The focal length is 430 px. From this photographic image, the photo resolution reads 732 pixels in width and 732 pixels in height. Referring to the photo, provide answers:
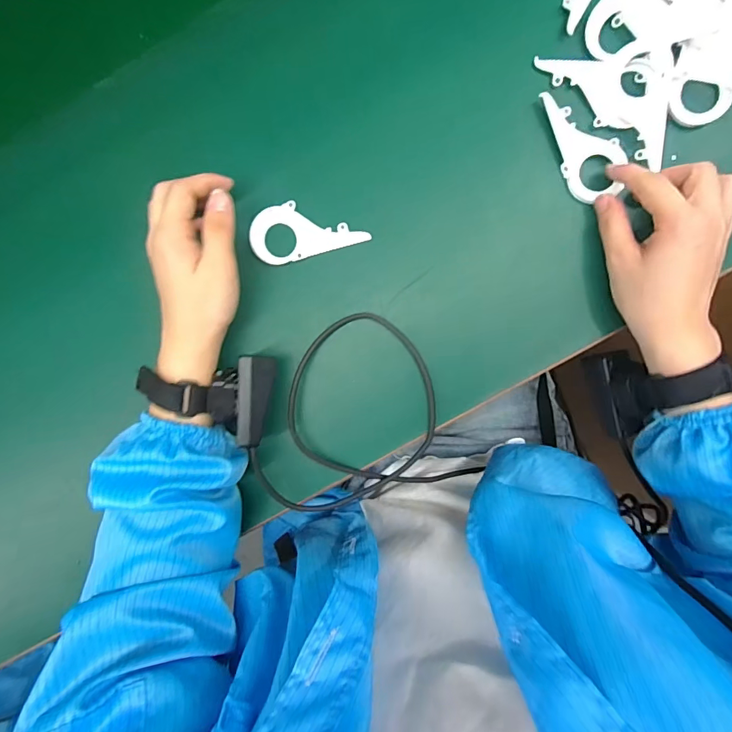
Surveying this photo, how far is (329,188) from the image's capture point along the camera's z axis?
352 mm

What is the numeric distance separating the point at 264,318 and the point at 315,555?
0.629 ft

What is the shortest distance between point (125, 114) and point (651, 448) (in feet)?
2.005

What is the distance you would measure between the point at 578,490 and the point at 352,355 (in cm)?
23.0

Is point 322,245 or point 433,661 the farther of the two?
point 322,245

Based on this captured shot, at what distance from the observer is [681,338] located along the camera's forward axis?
0.300 metres

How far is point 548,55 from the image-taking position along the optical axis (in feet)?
1.089

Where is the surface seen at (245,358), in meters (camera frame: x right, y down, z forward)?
(-0.090, -0.005, 0.320)

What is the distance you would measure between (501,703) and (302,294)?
29.1cm

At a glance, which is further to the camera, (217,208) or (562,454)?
(562,454)

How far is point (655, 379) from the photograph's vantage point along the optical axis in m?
0.317

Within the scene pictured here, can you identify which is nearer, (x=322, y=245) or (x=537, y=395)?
(x=322, y=245)

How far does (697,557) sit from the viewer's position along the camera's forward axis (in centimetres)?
32.4

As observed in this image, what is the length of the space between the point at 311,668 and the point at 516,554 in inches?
5.18

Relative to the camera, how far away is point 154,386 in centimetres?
31.2

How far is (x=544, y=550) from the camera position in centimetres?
24.7

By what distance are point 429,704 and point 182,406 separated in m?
0.237

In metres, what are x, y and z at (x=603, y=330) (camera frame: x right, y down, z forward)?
(0.193, -0.029, 0.348)

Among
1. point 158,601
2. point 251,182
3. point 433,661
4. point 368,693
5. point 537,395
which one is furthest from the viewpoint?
point 537,395

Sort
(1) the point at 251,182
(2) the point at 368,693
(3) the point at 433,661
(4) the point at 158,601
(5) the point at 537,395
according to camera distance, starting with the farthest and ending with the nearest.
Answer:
(5) the point at 537,395, (1) the point at 251,182, (4) the point at 158,601, (3) the point at 433,661, (2) the point at 368,693

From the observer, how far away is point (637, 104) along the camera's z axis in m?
0.322

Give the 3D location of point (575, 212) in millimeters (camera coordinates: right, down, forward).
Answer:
(166, -122, 339)

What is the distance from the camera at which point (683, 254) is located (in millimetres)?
284
